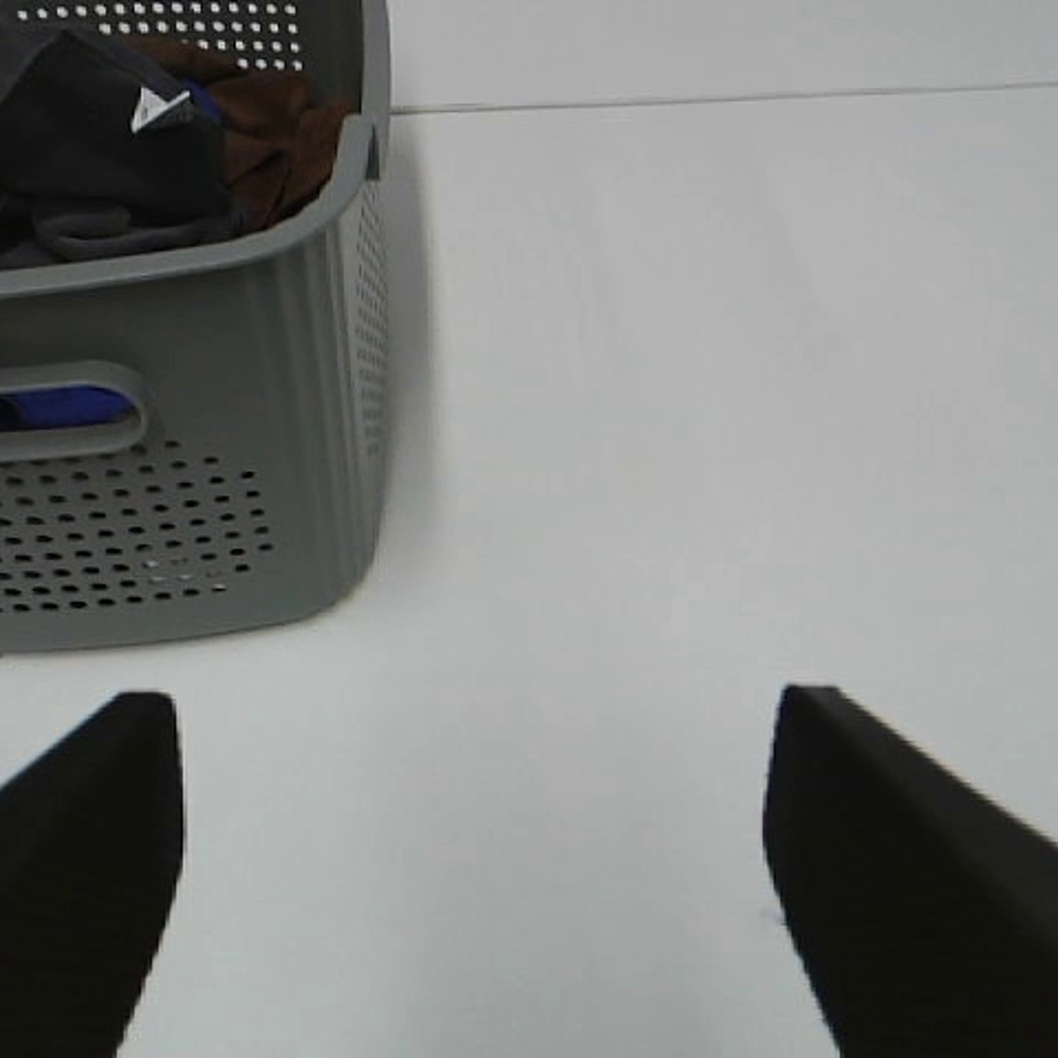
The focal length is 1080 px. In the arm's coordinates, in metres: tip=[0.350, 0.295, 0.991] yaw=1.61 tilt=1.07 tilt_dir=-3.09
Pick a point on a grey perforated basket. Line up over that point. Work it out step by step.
Grey perforated basket: pixel (104, 532)
Where the gripper would land: below the picture
Offset right in the picture ≈ -0.127 m
Offset up in the picture ≈ 0.178 m
Picture right, in the arm's axes = (cos(yaw), sin(yaw)) = (cos(1.61), sin(1.61)) = (-0.039, 0.999)
Picture up, in the arm's axes = (-sin(yaw), cos(yaw)) = (-0.999, -0.039)
Move = offset right × picture right + offset up × picture up = -0.127 × (-0.039, 0.999) + 0.178 × (-0.999, -0.039) = (-0.173, -0.134) m
Goal = tip + move = (0.350, 0.295) + (-0.173, -0.134) = (0.177, 0.161) m
Distance to move = √((-0.173)² + (-0.134)²) = 0.219 m
Lined up before the move (within 0.02 m)? 0.219 ≥ 0.02, so no
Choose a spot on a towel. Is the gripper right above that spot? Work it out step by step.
Towel: pixel (47, 122)
Where the gripper would land: below the picture
Offset right in the picture ≈ -0.164 m
Offset up in the picture ≈ 0.329 m
Picture right, in the arm's axes = (cos(yaw), sin(yaw)) = (cos(1.61), sin(1.61)) = (-0.039, 0.999)
Picture up, in the arm's axes = (-sin(yaw), cos(yaw)) = (-0.999, -0.039)
Move = offset right × picture right + offset up × picture up = -0.164 × (-0.039, 0.999) + 0.329 × (-0.999, -0.039) = (-0.322, -0.177) m
Goal = tip + move = (0.350, 0.295) + (-0.322, -0.177) = (0.028, 0.118) m
Distance to move = √((-0.322)² + (-0.177)²) = 0.367 m
Lined up (within 0.02 m)? 0.367 ≥ 0.02, so no
